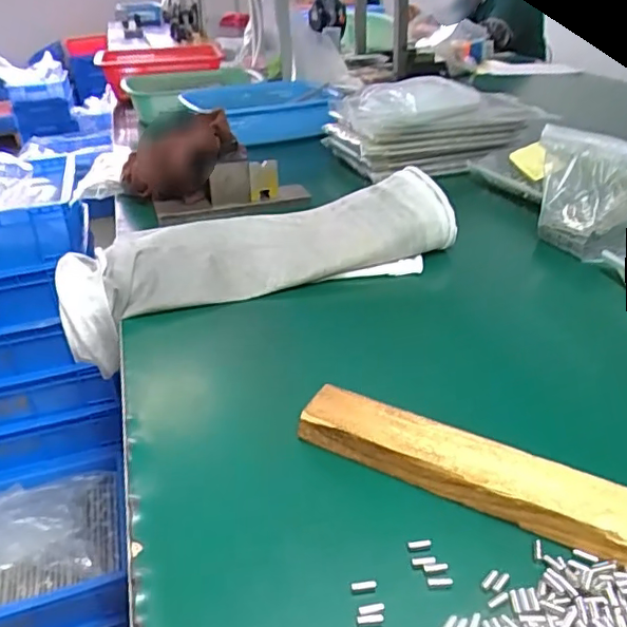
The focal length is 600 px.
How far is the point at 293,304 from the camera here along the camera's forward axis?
611 millimetres

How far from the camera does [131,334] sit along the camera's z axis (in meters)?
0.56

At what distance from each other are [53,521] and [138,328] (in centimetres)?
62.0

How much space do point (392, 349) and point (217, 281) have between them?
0.20m

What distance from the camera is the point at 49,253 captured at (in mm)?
952

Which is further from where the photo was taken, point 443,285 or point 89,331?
point 443,285

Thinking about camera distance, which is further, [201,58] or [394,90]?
[201,58]

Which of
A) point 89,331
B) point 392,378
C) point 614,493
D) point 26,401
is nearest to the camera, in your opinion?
point 614,493

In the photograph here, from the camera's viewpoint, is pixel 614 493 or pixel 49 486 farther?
pixel 49 486

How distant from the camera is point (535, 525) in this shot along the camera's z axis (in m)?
0.35

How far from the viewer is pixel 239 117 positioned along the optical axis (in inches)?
39.67

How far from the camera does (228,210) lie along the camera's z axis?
77.8 centimetres

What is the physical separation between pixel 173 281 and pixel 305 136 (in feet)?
1.83

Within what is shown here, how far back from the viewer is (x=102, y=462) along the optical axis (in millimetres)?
1162

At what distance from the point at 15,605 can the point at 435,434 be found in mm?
814

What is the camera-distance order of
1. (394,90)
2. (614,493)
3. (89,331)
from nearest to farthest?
1. (614,493)
2. (89,331)
3. (394,90)

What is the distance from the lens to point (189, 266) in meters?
0.59

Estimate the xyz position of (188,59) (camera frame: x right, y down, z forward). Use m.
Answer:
(-0.284, -0.576, 1.372)

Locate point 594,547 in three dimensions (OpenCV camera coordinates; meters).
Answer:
(0.155, 0.128, 0.332)

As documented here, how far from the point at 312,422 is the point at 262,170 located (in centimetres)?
46.3

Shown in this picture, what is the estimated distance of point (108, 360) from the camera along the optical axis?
1.927 feet

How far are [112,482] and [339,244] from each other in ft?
2.46

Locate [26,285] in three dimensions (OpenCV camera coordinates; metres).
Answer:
(-0.459, -0.045, 0.968)
